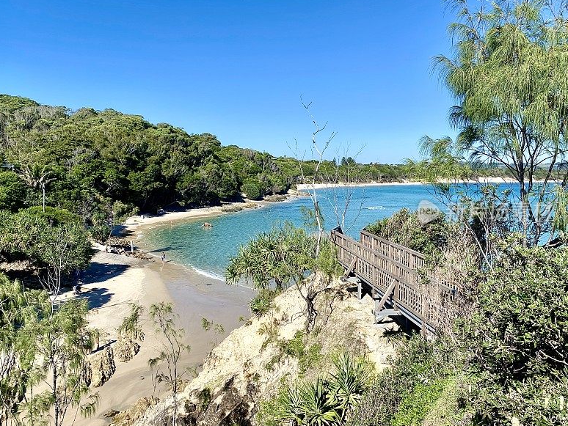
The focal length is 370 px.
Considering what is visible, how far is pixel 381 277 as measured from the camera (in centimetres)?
1024

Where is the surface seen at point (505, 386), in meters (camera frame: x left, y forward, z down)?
(-2.42, 4.03, 1.90)

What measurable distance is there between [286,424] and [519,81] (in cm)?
890

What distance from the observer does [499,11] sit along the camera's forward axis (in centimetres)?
786

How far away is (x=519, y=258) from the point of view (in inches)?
184

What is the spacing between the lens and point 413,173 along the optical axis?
8744 mm

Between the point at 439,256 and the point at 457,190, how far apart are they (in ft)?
6.65

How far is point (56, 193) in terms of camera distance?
4211cm

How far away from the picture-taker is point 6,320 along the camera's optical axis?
864 cm

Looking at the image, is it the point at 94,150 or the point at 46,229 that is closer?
the point at 46,229

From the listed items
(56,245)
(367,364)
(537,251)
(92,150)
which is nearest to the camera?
(537,251)

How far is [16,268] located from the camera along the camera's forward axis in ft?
80.8

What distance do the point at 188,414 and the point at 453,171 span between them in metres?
9.56

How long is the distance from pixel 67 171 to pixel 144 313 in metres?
36.3

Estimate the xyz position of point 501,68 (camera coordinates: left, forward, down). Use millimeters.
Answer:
(-4194, 7082, -2784)

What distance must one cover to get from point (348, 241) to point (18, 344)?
943 centimetres

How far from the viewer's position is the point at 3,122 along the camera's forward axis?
259 ft

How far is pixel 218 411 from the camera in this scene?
10.6 metres

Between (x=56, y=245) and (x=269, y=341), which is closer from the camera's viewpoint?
(x=269, y=341)

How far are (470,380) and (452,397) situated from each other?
2.22m

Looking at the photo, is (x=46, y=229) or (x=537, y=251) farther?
(x=46, y=229)

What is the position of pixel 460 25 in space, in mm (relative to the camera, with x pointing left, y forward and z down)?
(-4015, 8361, -4271)

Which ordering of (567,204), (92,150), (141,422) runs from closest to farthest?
(567,204)
(141,422)
(92,150)
